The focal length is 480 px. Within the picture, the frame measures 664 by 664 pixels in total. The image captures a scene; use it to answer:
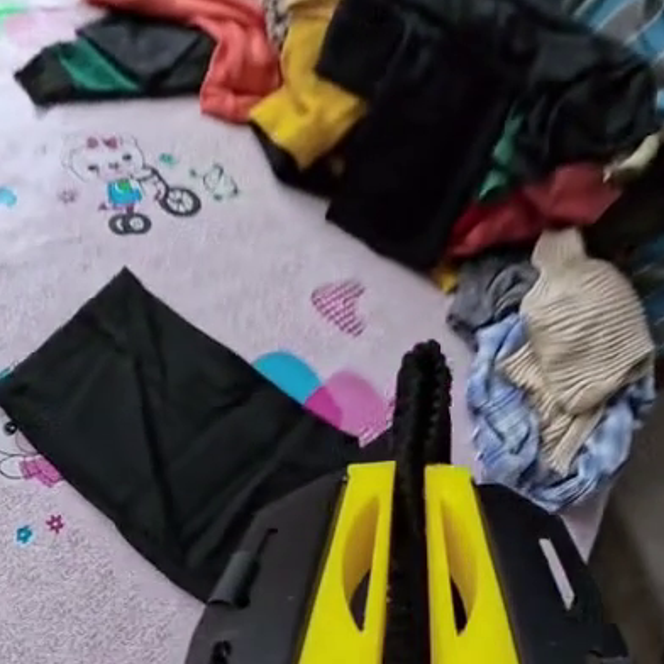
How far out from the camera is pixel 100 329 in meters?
0.509

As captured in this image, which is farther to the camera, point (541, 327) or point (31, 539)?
point (541, 327)

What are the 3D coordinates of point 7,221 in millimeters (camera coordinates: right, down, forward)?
(-393, -159, 522)

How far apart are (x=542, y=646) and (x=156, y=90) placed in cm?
86.8

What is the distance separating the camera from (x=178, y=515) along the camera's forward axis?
0.445 m

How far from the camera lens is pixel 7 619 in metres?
0.325

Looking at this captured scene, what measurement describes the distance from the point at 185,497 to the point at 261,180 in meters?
0.500

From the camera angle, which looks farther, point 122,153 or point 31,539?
point 122,153

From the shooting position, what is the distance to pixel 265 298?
646 mm

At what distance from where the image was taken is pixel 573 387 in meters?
0.728

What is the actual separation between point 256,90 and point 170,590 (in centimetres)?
75.9

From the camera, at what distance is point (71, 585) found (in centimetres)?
36.8

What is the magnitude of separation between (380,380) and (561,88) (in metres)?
0.579

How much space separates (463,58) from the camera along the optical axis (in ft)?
2.423

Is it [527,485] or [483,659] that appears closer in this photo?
[483,659]

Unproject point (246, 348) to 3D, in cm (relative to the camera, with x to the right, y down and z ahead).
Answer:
(-10.6, 1.7, 59.4)

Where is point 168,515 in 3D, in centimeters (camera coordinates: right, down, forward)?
(-16.8, 17.3, 43.8)

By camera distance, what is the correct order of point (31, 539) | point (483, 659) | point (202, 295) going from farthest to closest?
point (202, 295)
point (31, 539)
point (483, 659)

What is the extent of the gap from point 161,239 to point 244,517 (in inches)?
14.48

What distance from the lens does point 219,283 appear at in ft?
2.045

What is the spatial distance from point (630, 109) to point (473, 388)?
1.850ft

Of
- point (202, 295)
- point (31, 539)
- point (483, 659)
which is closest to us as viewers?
point (483, 659)

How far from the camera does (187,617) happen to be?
40.3 centimetres
